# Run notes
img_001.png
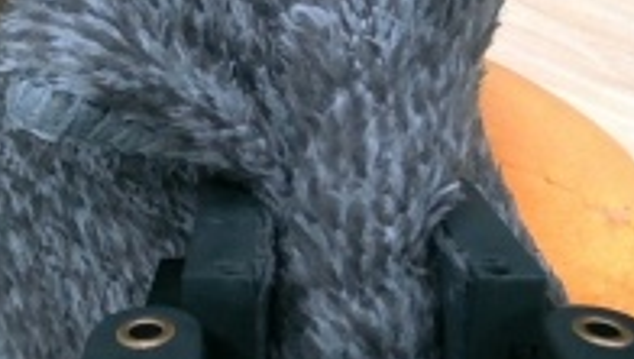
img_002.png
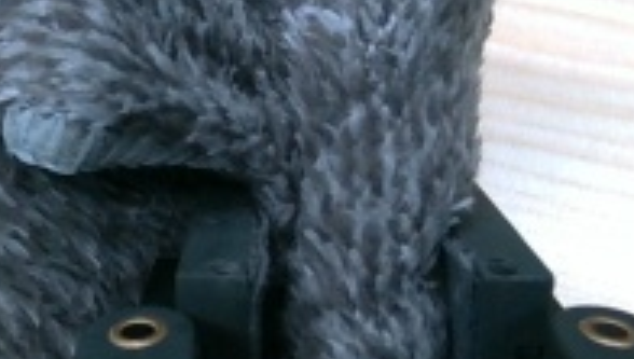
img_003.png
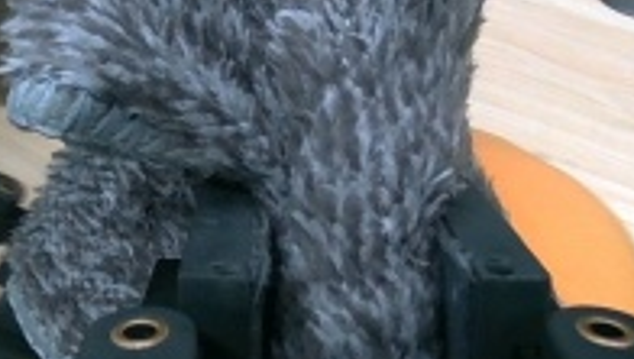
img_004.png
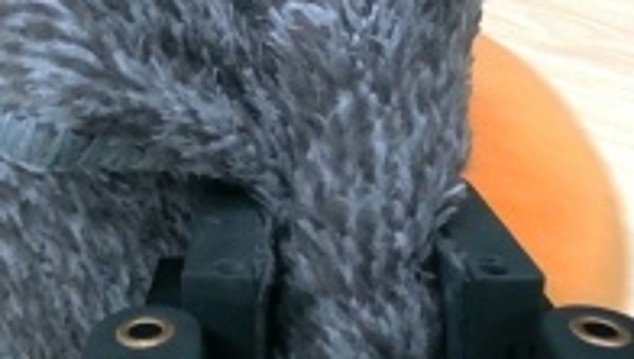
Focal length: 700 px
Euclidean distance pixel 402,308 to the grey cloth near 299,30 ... 0.04 m.
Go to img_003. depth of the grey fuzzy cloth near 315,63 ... 0.09 m.
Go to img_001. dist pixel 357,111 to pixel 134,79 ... 0.03 m.
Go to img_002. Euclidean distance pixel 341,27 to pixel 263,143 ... 0.02 m.
